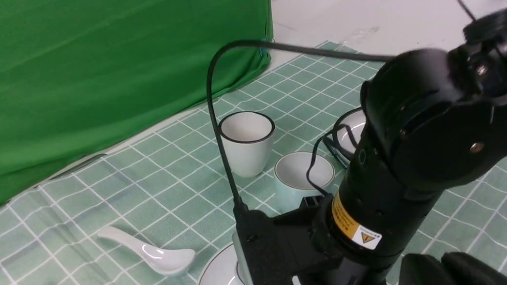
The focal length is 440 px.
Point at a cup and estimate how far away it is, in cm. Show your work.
Position in the image: (246, 127)
Endpoints: (243, 111), (257, 174)
Size in the image = sqrt((257 - 243)^2 + (174 - 111)^2) = 65 px
True size: about 9.1 cm
Distance = focal length * true size / size in the image = 440 * 9.1 / 65 = 61.6 cm
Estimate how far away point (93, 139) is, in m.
0.656
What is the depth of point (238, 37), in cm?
80.7
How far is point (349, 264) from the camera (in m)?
0.299
